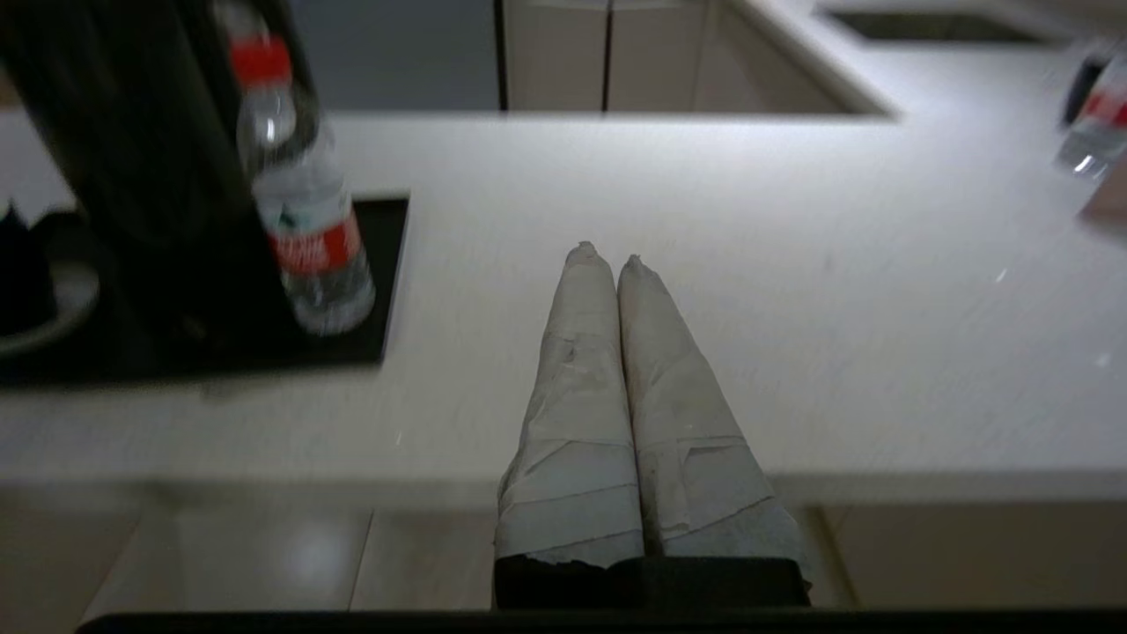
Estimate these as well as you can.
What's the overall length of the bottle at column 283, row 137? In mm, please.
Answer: About 210 millimetres.
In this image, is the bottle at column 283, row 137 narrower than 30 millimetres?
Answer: no
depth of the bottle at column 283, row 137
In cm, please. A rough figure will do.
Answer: The bottle at column 283, row 137 sits about 36 centimetres away.
